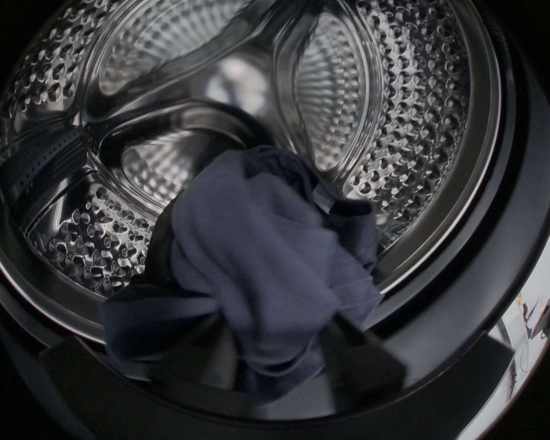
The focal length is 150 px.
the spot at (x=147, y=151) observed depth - 0.16 metres
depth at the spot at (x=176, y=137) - 0.16 metres
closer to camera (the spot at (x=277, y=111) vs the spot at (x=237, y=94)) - the spot at (x=237, y=94)
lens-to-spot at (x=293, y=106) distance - 0.17 metres
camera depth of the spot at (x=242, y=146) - 0.19 metres
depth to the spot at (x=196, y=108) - 0.14 metres
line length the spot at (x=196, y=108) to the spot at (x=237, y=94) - 0.05 metres
